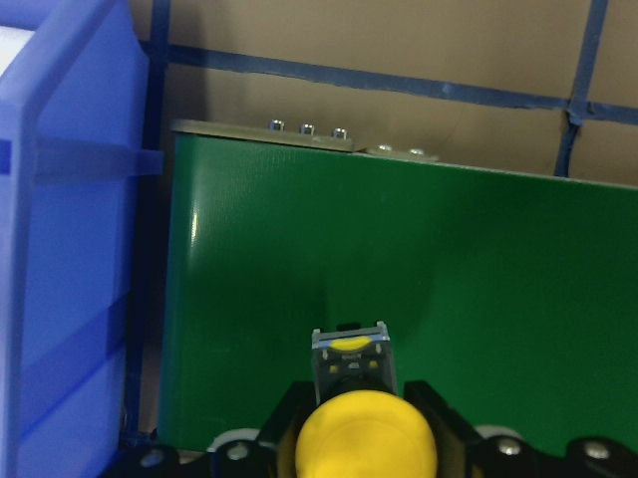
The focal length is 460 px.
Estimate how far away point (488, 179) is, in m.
0.203
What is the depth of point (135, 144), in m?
0.248
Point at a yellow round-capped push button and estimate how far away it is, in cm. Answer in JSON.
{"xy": [366, 433], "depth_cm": 12.2}
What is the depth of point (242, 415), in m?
0.216
